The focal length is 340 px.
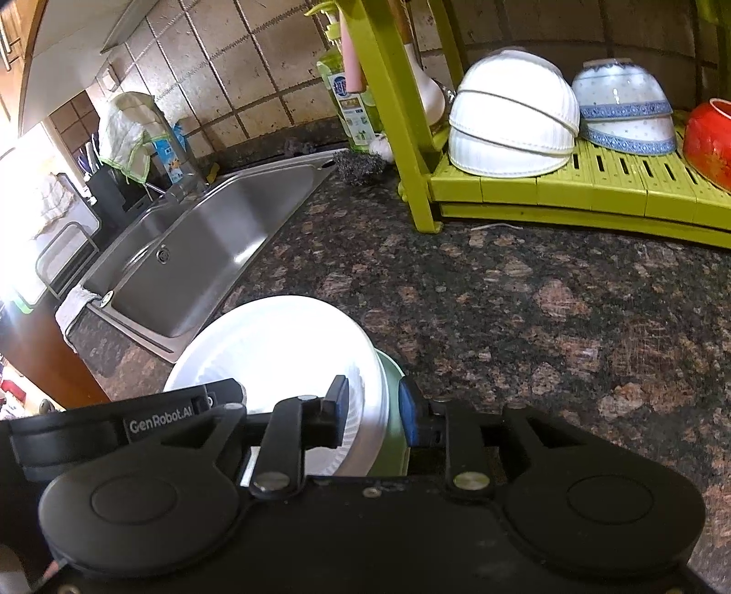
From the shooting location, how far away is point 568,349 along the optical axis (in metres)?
0.200

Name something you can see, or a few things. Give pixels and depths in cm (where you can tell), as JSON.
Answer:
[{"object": "steel double sink", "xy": [192, 256], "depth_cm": 71.0}, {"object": "green dish rack", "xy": [548, 188], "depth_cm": 24.0}, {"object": "red bowl", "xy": [708, 142]}, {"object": "green plate", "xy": [394, 439]}, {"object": "white ribbed plate", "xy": [274, 338], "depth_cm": 18.2}]

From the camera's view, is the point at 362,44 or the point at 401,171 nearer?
the point at 362,44

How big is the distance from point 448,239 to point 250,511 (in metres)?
0.295

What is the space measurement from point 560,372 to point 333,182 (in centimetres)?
40.9

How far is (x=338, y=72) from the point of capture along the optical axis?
16.43 inches

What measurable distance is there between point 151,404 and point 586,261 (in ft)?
0.978

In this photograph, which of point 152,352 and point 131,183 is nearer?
point 152,352

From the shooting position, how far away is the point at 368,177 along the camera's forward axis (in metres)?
0.425

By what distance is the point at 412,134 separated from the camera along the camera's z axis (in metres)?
0.254

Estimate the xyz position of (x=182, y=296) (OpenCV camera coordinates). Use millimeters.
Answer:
(-440, -8, 692)

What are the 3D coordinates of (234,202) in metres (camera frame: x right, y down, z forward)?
(-0.329, -0.230, 0.733)

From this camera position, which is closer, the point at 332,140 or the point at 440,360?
the point at 440,360

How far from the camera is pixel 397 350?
0.248 m

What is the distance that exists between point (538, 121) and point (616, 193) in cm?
8.5

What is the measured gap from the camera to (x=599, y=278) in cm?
22.6

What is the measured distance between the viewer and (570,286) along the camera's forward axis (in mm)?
231

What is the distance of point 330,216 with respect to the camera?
41.7cm
